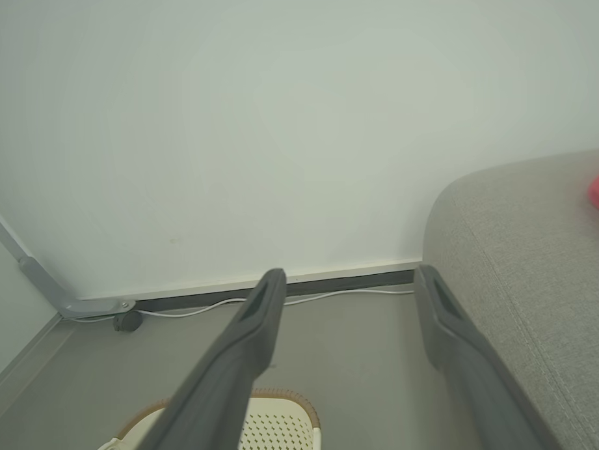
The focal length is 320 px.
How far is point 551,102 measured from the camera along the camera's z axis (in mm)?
525

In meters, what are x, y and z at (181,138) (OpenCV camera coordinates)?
(-0.225, -0.166, 0.669)

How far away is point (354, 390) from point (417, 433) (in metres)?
0.134

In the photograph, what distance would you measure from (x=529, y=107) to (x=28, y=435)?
46.35 inches

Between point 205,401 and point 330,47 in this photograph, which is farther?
point 330,47

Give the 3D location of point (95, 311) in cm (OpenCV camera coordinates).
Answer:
(-53.1, 22.8, 89.4)

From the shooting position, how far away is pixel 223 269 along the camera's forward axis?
842 mm

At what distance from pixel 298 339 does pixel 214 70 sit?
552 mm

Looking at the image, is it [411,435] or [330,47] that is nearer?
[411,435]

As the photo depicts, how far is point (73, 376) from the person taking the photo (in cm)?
80.2

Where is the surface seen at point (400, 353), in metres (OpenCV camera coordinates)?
(0.201, 0.259, 0.609)

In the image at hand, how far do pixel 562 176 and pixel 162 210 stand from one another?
74.8 centimetres

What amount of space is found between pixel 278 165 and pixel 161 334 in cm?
53.2

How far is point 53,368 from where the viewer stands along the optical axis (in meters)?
0.844

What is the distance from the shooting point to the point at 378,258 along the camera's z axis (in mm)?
763

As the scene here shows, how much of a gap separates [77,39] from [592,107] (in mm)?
907

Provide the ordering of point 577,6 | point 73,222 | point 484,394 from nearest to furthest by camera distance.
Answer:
point 484,394 → point 577,6 → point 73,222

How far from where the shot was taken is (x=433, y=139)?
594mm

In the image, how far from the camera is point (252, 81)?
0.592 meters

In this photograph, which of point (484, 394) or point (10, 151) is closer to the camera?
point (484, 394)

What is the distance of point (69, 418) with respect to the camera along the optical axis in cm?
69.0

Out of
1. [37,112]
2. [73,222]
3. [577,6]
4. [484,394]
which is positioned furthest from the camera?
[73,222]

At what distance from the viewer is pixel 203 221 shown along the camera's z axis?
30.32 inches
